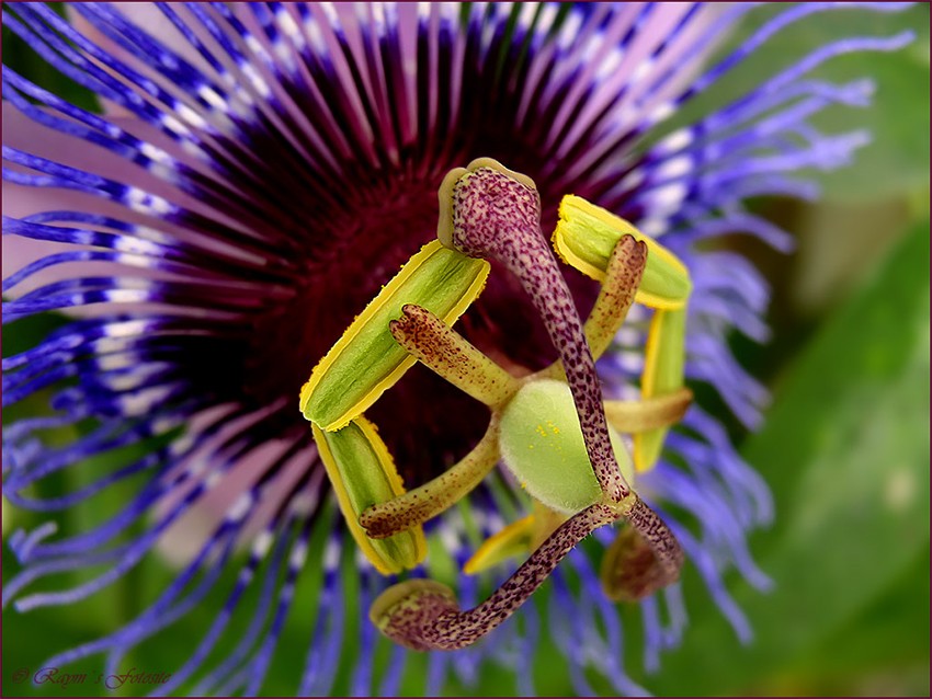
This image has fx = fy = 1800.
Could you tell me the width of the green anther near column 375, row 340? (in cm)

Approx. 0.4 centimeters.

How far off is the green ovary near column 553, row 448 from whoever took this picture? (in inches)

Approx. 3.6 inches.

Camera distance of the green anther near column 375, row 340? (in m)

Approx. 0.093 meters.

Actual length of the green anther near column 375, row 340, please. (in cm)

Approx. 1.2 centimeters.

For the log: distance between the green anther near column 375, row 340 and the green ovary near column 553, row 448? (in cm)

Approx. 1.1 centimeters.

